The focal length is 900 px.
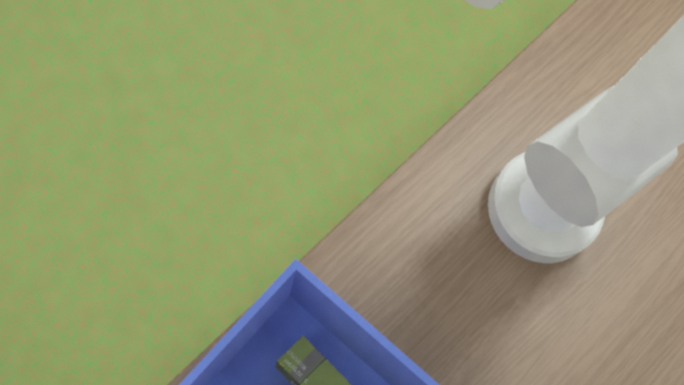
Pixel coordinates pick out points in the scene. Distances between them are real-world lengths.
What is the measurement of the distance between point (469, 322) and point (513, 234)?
0.105m

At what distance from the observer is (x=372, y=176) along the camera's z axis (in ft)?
6.001

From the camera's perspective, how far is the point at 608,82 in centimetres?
107.9

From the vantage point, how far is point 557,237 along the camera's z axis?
0.972m

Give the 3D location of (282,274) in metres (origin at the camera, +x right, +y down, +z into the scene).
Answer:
(-0.055, 0.076, 0.839)

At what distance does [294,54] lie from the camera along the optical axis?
74.65 inches

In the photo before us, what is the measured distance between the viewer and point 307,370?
0.885 metres

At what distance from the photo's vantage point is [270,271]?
5.718 ft

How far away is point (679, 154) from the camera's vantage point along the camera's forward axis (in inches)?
41.71

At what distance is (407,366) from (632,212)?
36.4 centimetres

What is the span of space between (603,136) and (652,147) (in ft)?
0.149

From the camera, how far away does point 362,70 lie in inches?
74.89

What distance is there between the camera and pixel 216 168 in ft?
5.897

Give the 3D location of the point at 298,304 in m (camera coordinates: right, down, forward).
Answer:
(-0.046, 0.118, 0.950)

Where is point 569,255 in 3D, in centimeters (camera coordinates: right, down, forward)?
(24.4, 6.8, 97.2)
